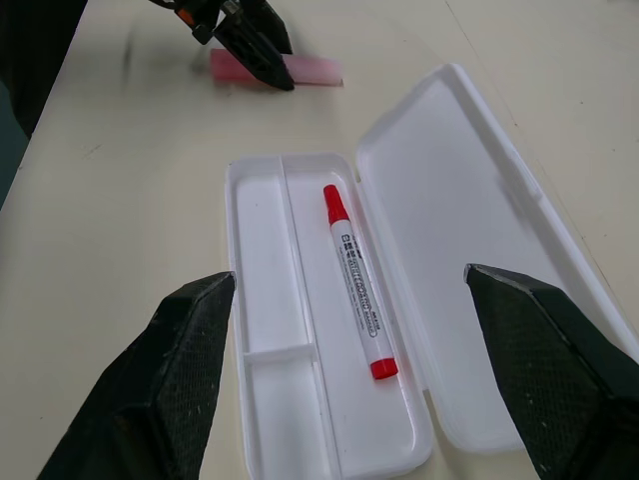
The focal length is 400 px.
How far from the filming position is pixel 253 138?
291 mm

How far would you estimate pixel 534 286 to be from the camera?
0.259ft

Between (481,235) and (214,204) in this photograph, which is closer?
(481,235)

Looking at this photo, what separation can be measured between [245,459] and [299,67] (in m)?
0.288

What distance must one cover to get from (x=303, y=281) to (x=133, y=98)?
0.203m

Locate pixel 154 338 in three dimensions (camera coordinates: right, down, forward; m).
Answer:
(-0.028, 0.017, 0.069)

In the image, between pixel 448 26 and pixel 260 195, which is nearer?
pixel 260 195

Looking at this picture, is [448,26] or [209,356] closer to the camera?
[209,356]

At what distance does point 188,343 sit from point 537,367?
6.4 centimetres

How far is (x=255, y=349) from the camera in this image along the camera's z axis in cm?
20.6

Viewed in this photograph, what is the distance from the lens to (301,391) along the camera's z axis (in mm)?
198

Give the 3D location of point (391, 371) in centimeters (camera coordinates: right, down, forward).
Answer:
(3.9, 6.7, 19.9)

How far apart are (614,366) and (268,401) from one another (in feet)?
0.532

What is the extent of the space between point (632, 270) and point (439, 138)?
0.182 metres

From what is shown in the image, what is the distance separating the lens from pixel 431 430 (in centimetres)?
19.0

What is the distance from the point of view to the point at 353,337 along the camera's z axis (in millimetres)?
216

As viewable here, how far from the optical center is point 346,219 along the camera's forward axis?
24.7 cm

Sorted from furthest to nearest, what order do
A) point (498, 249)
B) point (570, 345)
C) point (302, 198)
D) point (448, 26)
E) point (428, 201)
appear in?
point (448, 26), point (302, 198), point (428, 201), point (498, 249), point (570, 345)

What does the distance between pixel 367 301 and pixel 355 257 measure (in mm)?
28

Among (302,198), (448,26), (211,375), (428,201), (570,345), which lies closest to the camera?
(570,345)

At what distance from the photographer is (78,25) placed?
0.349 metres

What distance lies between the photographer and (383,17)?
41.2cm

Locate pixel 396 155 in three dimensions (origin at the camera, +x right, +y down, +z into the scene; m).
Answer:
(0.051, -0.052, 0.243)
